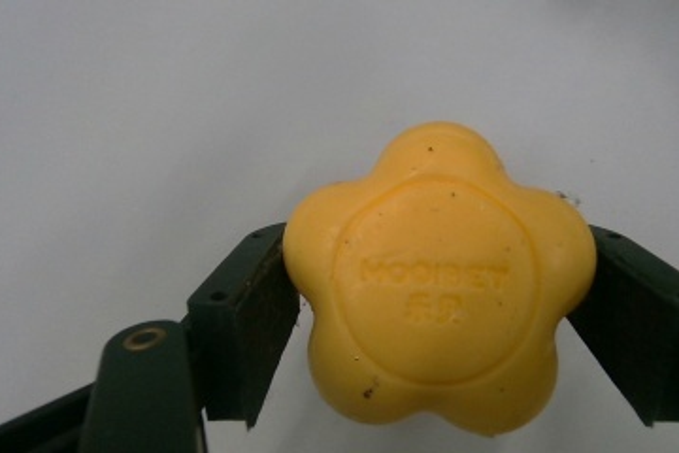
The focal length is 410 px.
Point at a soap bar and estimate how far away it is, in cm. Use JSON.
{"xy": [440, 253], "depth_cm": 6.7}
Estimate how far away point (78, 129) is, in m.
0.160
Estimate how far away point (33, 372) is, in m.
0.137
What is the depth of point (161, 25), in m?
0.169
